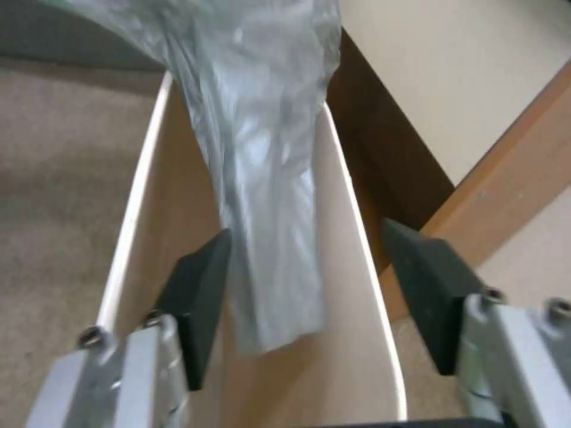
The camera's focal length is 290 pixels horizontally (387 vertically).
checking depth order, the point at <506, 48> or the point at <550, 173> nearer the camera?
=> The point at <506, 48>.
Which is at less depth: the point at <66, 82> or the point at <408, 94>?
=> The point at <408, 94>.
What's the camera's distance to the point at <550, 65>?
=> 10.0 in.
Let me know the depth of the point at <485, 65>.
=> 11.5 in.
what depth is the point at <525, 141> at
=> 11.1 in.
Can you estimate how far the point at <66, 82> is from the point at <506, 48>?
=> 26.1 in.
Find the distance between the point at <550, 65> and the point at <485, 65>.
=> 2.1 in.
